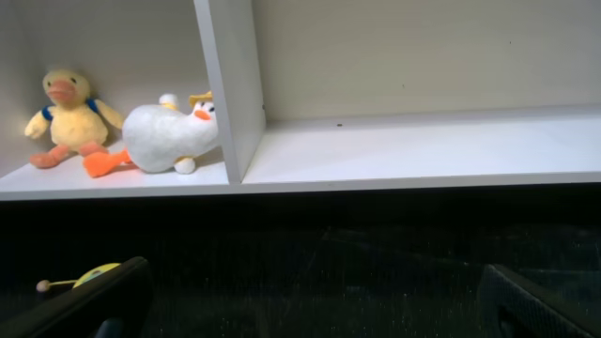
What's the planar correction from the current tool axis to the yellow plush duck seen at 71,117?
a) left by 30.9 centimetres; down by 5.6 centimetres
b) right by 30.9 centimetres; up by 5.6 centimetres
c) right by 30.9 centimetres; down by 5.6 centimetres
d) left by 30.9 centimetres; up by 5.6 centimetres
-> a
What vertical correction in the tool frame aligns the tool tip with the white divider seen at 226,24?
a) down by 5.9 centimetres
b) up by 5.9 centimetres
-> b
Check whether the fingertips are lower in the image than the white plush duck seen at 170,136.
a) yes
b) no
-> a
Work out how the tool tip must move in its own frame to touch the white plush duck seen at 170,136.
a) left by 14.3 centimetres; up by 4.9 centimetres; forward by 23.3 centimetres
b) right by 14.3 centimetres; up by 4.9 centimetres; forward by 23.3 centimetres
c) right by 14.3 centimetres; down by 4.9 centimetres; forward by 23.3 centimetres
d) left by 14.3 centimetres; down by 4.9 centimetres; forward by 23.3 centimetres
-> d
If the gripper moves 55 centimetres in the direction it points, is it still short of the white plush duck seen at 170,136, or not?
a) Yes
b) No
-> b
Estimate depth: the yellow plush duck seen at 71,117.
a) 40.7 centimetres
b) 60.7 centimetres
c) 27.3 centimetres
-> a
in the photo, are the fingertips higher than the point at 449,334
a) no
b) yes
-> b
